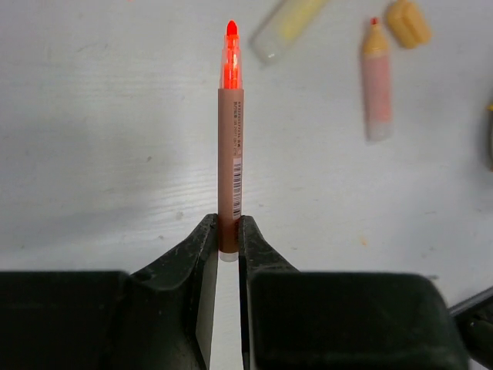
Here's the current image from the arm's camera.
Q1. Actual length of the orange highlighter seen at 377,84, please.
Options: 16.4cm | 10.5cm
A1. 10.5cm

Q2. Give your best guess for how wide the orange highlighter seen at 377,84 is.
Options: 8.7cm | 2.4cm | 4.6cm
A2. 2.4cm

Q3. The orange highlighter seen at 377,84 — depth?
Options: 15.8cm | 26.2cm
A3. 26.2cm

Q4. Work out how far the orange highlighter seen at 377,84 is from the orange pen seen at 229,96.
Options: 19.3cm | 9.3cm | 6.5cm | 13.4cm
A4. 19.3cm

